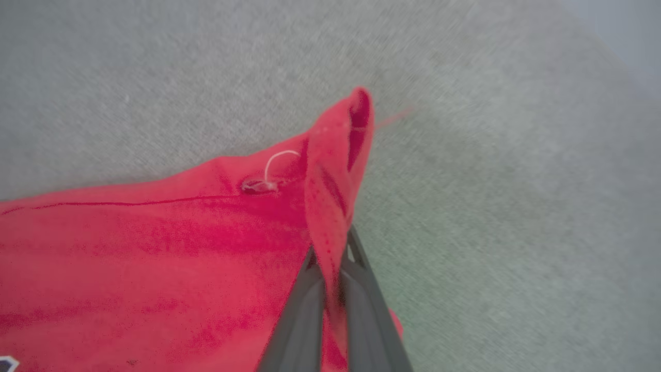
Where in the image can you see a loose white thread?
(267, 167)

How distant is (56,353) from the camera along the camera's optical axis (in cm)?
12.8

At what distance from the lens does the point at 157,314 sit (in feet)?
0.413

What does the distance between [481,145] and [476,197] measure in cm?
2.9

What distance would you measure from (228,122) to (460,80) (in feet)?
0.423

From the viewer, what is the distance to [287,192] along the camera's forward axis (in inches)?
4.85

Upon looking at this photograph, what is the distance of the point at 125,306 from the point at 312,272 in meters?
0.117

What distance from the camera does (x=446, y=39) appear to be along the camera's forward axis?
142mm

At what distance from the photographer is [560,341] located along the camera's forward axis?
0.474 ft

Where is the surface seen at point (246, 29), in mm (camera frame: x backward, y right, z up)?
(-133, -44, 83)

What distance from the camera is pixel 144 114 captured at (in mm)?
130

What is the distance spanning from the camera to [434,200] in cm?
13.8

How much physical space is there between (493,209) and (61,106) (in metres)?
0.242

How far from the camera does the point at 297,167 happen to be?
12.3 centimetres

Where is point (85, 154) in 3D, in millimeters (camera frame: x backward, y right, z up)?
(-130, -130, 17)
